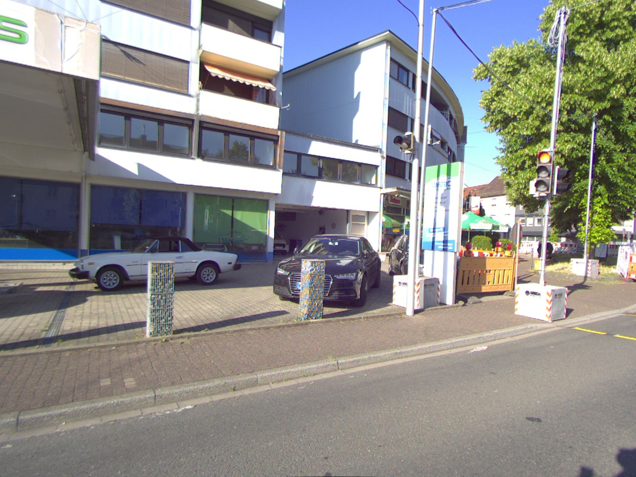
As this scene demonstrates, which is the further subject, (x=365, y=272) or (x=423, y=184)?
(x=423, y=184)

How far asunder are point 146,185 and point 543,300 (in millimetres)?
14307

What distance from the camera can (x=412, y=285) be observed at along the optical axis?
7953 millimetres

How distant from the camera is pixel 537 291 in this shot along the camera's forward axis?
299 inches

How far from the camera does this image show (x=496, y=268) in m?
10.3

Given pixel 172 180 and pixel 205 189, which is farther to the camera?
pixel 205 189

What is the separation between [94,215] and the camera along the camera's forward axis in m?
15.0

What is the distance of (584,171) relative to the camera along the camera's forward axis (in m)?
16.5

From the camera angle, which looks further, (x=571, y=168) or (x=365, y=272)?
(x=571, y=168)

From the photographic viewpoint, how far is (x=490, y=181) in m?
78.0

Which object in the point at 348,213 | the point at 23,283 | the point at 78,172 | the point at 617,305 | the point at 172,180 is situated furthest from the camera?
the point at 348,213

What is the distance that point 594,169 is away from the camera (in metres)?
15.8

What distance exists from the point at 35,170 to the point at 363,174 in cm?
1488

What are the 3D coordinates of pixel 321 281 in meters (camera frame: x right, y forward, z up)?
(0.08, 7.55, -0.80)

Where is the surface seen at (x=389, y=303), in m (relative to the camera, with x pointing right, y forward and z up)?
(1.54, 8.31, -1.33)

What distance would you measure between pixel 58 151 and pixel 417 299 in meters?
13.1

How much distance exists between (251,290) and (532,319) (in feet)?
19.5

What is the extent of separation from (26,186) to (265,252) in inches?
359

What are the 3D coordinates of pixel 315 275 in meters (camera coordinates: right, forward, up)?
(-0.04, 6.56, -0.60)

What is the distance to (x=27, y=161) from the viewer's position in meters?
13.4

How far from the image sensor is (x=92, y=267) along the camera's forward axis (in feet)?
30.7

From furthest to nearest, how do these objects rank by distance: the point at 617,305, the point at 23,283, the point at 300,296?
the point at 23,283 > the point at 617,305 > the point at 300,296

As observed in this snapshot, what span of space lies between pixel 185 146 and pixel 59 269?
242 inches
